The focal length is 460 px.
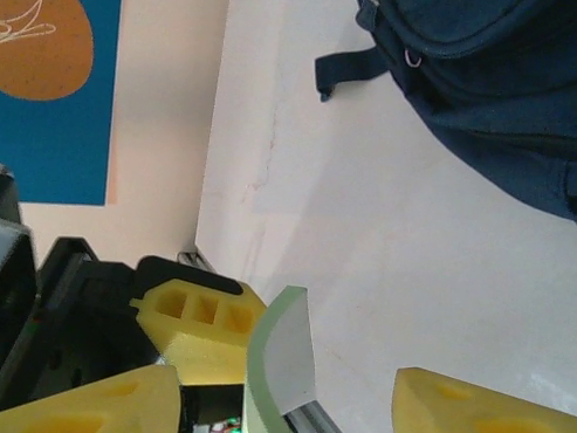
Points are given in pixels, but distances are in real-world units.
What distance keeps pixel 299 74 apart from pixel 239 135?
0.149 m

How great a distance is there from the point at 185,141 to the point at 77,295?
589 mm

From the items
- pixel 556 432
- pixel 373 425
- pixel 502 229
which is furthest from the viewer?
pixel 373 425

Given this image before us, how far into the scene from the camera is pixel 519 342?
0.780 feet

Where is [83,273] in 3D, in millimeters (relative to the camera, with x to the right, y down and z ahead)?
(-72, 20, 160)

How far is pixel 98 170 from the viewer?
2.204 ft

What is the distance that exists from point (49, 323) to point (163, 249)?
24.83 inches

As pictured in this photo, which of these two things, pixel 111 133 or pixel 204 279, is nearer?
pixel 204 279

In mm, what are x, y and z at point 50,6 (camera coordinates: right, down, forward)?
(-306, -271, 585)

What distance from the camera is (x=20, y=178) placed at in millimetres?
627

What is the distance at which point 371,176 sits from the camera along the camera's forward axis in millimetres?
347

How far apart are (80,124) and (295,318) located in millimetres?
610

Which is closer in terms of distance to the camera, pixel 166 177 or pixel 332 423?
pixel 332 423

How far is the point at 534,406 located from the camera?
73 millimetres

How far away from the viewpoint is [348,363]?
362 millimetres

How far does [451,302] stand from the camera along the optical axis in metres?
0.277

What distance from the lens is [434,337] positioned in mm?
287

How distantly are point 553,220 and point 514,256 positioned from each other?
0.092 ft

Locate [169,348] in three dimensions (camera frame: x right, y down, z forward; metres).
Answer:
(-0.043, 0.048, 0.164)

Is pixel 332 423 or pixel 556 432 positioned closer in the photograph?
pixel 556 432

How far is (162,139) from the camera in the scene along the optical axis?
700 mm

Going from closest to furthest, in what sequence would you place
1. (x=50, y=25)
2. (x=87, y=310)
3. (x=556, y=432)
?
(x=556, y=432) < (x=87, y=310) < (x=50, y=25)

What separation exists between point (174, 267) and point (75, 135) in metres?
0.559
